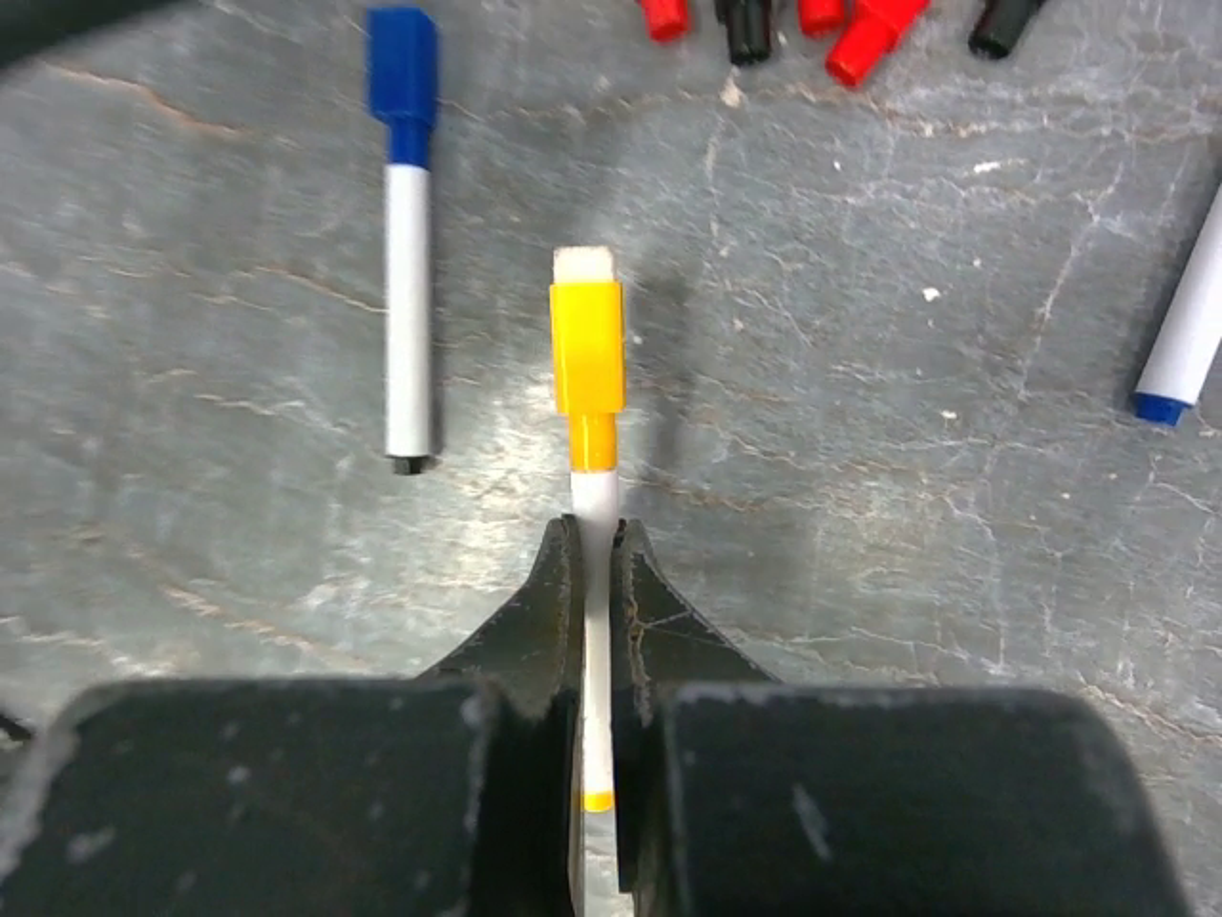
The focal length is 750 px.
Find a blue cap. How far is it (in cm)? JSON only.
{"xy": [401, 29], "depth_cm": 16.1}
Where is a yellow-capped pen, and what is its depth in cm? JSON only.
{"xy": [587, 297], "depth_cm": 13.4}
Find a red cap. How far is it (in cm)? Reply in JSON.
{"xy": [850, 52], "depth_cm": 14.7}
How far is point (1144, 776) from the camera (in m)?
0.16
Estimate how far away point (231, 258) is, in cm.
18.9
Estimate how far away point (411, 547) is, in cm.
18.7
